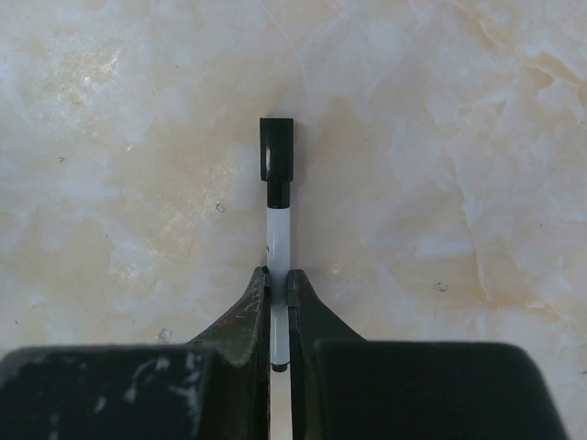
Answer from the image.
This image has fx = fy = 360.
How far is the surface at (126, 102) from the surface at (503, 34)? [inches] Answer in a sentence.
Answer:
The Euclidean distance from the surface at (126, 102) to the surface at (503, 34) measures 5.8 in.
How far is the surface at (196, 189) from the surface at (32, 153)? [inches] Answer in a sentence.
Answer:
The Euclidean distance from the surface at (196, 189) to the surface at (32, 153) measures 2.5 in.
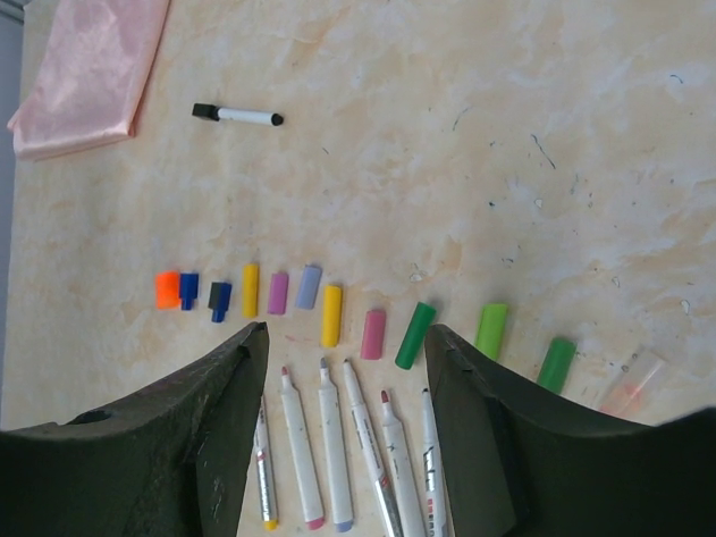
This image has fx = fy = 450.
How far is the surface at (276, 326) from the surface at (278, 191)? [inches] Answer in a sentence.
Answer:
The Euclidean distance from the surface at (276, 326) to the surface at (278, 191) measures 4.2 in.
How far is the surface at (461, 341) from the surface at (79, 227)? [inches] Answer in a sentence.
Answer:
The Euclidean distance from the surface at (461, 341) to the surface at (79, 227) measures 21.6 in.
